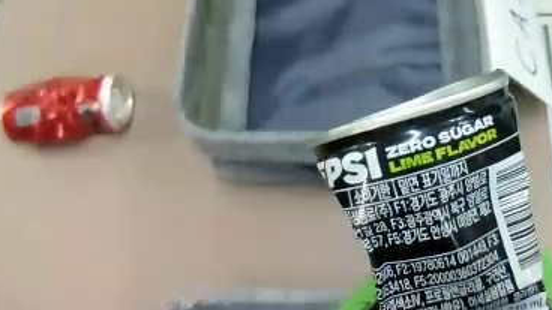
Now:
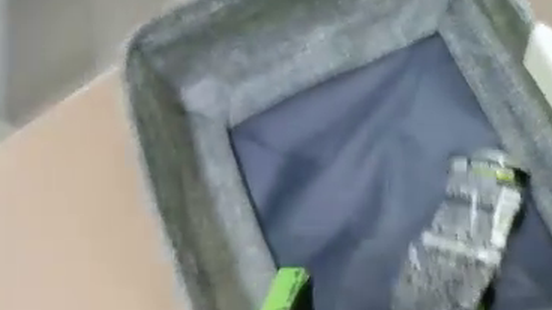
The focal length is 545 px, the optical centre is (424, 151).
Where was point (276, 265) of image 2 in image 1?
[255, 35]
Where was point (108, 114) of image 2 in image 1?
out of view
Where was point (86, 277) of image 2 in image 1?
[117, 7]
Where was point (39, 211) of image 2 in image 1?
out of view
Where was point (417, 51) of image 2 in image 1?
out of view
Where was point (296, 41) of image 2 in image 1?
out of view
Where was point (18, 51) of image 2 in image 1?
out of view
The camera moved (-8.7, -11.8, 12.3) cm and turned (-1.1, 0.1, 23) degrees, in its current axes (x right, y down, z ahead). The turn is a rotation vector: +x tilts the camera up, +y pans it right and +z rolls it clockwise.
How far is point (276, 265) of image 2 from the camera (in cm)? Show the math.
Same point in image 1: (255, 35)
Lens distortion: too large to triangulate
Depth ≈ 33.0 cm
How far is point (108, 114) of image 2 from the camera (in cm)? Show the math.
Same point in image 1: out of view, so can't triangulate
Depth ≈ 39.4 cm
